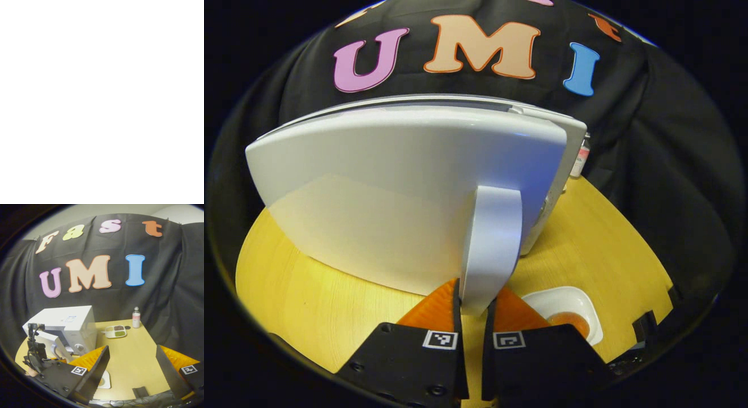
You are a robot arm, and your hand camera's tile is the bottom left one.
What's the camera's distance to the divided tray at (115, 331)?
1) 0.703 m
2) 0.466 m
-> 1) 0.703 m
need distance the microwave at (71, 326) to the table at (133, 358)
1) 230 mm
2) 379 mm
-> 2) 379 mm
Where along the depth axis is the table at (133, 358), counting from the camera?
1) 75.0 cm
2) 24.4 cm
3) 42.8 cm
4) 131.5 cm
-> 3) 42.8 cm
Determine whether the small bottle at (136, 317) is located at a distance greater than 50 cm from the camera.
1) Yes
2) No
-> 1) Yes
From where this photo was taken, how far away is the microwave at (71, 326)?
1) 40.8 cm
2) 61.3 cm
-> 1) 40.8 cm
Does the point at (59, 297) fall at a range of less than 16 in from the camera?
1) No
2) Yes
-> 1) No
